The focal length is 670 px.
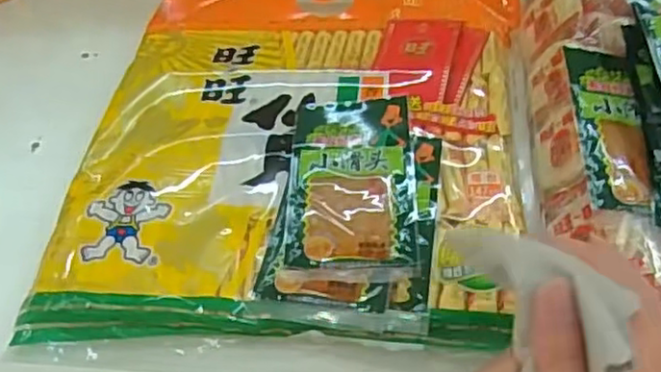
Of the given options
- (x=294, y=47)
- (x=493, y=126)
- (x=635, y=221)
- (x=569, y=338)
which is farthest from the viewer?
(x=294, y=47)

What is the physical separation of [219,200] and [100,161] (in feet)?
0.414

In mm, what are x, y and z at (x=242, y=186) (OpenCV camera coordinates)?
(-71, 1, 543)

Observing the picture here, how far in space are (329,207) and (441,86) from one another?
17.2cm

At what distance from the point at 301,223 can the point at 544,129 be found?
8.95 inches

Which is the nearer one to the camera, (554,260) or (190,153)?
(554,260)

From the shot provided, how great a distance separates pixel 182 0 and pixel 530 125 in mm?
392

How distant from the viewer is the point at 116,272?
0.512 metres

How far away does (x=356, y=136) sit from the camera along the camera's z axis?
0.557 m

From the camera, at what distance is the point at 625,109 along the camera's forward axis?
51.8 cm

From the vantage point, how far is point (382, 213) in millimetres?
505

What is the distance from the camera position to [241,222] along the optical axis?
1.727 feet

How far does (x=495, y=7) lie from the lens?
0.692m

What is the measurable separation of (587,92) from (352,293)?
0.804 ft

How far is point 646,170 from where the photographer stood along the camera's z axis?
18.86 inches

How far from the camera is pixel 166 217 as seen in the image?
0.533 m

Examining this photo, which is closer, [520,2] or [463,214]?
[463,214]

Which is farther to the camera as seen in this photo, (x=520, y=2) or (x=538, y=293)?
(x=520, y=2)

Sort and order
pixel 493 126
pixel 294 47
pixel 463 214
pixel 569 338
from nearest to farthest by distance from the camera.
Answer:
pixel 569 338 < pixel 463 214 < pixel 493 126 < pixel 294 47

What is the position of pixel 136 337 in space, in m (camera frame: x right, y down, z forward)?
(-0.142, 0.111, 0.494)

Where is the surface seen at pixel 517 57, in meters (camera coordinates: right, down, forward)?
(0.182, -0.126, 0.656)

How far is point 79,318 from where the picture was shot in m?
0.499

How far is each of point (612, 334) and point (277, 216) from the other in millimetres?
284
